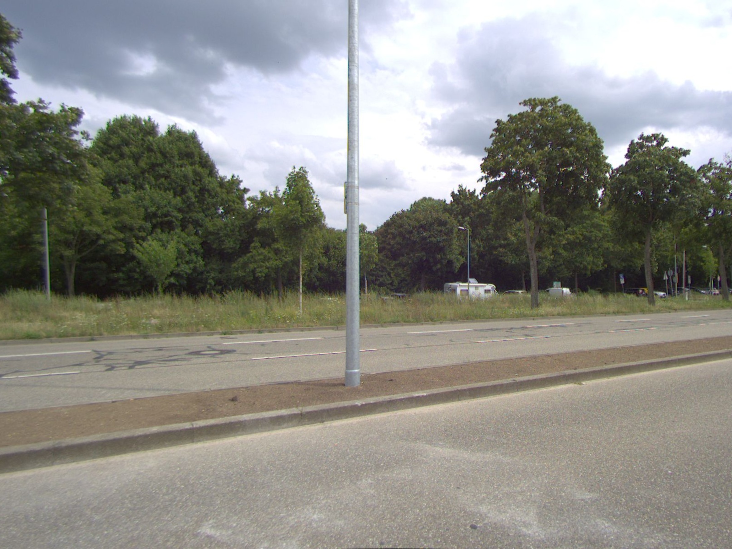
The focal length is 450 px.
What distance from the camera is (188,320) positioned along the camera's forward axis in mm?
16468

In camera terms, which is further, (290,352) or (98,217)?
(98,217)

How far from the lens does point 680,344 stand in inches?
363

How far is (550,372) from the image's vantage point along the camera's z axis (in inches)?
253

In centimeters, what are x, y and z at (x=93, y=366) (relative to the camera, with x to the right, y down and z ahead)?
(-501, 163, 867)

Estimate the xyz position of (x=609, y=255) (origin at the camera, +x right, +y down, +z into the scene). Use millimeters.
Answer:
(33799, -2566, 60493)

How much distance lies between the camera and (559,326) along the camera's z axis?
1564cm

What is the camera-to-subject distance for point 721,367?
7.54 metres

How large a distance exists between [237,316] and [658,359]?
13.6 m

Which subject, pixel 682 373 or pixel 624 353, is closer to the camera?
pixel 682 373

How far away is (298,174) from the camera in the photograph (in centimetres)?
1893

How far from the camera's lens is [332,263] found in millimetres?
44440

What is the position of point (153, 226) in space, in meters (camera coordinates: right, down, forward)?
(-15.83, -3.44, 34.92)

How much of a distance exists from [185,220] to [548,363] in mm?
35565

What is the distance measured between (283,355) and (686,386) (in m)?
7.27

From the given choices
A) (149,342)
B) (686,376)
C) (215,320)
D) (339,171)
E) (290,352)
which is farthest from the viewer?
(215,320)

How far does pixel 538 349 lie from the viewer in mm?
9670

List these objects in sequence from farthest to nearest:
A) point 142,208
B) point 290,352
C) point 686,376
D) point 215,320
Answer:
1. point 142,208
2. point 215,320
3. point 290,352
4. point 686,376

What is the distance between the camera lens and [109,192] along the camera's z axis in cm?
3571

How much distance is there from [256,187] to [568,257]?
39177 mm

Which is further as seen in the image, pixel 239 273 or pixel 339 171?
pixel 239 273

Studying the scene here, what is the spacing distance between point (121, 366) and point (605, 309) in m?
25.7

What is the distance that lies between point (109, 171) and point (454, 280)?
30496 millimetres
